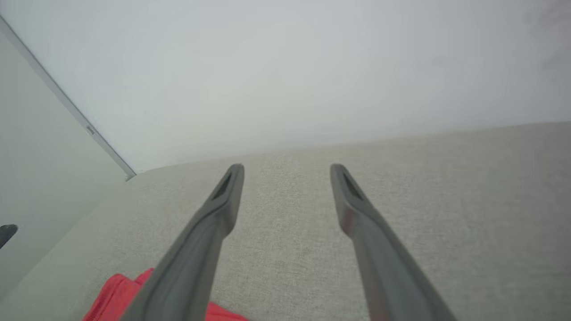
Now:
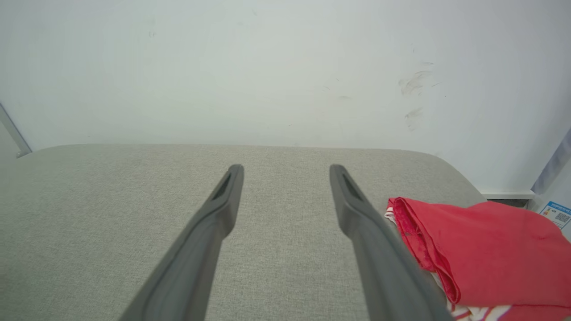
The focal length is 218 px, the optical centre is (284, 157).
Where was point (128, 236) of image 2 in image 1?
hidden
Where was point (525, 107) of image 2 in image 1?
out of view
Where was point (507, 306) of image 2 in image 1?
out of view
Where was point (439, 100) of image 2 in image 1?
out of view
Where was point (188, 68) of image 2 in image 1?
[239, 72]
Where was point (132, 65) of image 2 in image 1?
[190, 83]
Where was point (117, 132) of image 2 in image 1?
[193, 148]
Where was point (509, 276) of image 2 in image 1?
out of view
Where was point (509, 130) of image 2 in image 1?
out of view
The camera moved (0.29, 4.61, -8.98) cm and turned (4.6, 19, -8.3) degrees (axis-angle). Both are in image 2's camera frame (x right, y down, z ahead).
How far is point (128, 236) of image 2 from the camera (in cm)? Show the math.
In image 1: hidden, so can't triangulate
Estimated depth ≈ 29.3 cm
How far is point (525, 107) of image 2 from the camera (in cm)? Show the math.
In image 1: out of view, so can't triangulate
Estimated depth ≈ 59.8 cm
